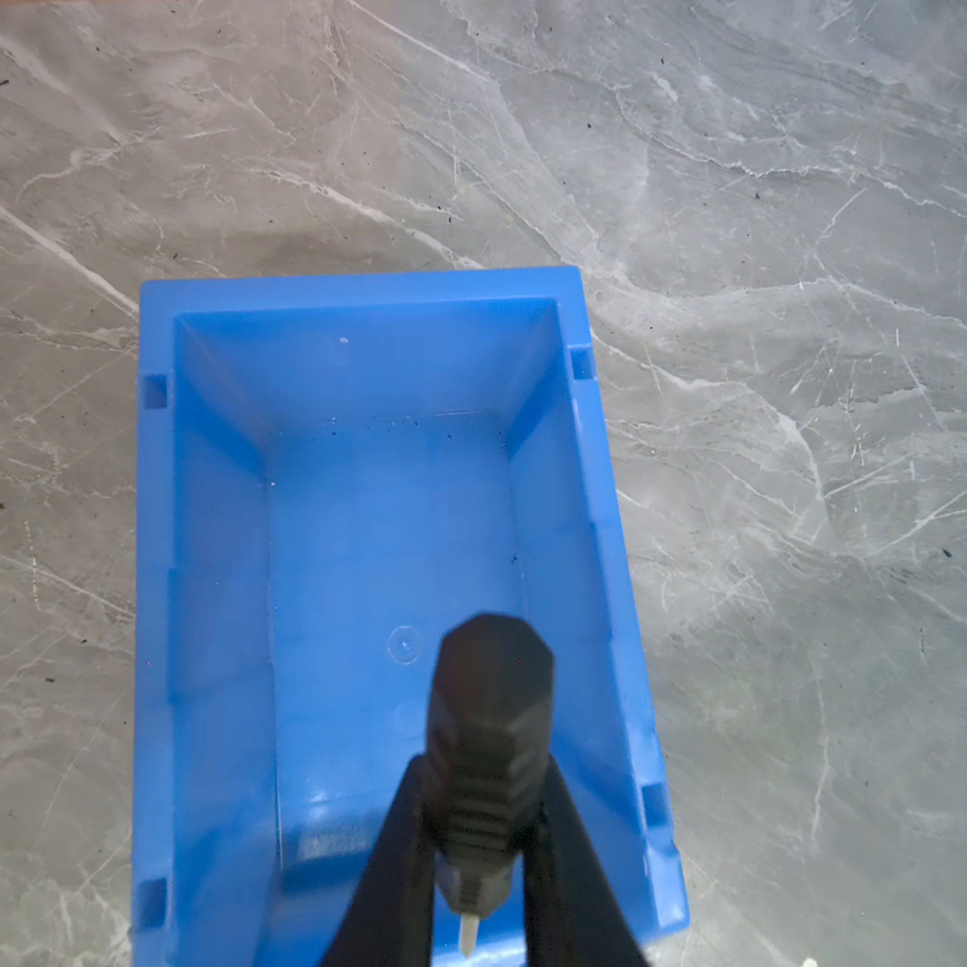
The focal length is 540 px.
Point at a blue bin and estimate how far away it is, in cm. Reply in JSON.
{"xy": [379, 475], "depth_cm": 28.7}
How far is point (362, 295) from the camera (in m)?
0.191
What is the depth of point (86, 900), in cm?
23.3
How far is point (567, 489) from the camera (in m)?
0.209
